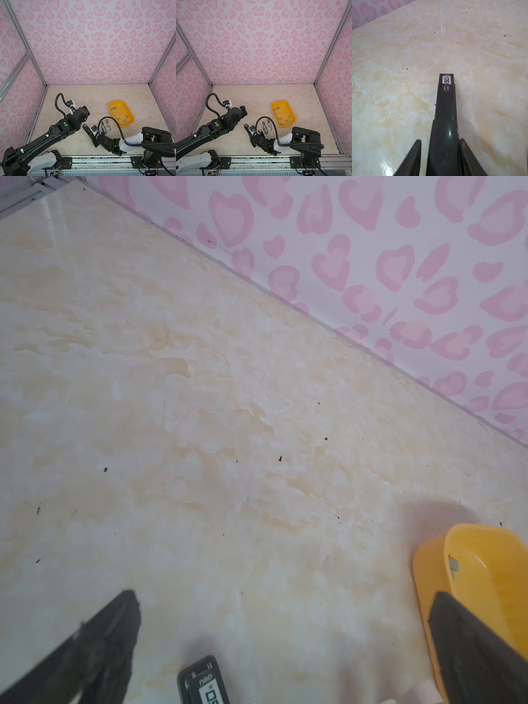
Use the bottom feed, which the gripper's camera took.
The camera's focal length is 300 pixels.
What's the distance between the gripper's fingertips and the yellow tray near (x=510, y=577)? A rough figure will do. 45 centimetres in a straight line.
